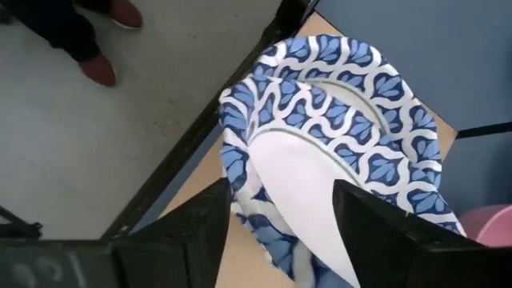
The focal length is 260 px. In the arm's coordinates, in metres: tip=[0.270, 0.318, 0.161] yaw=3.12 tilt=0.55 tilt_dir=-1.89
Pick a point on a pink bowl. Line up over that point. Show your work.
Pink bowl: pixel (486, 222)
Spot straight below the gripper: (241, 188)
Error right in the image: about 0.237 m
Error up in the image: about -0.034 m
Image right, in the arm's axes = (cos(yaw), sin(yaw)) = (cos(3.12), sin(3.12)) = (-1.000, 0.022)
Image up, in the arm's axes = (-sin(yaw), cos(yaw)) = (-0.022, -1.000)
Move = error right * image right + error up * image up = 0.237 * (-1.000, 0.022) + (-0.034) * (-0.022, -1.000) = (-0.236, 0.039) m
Target = tip + move = (0.270, 0.318) + (-0.236, 0.039) = (0.034, 0.357) m
Length of the move = sqrt((-0.236)^2 + 0.039^2) = 0.239 m
Lined up already (within 0.02 m)? 0.239 >= 0.02, so no
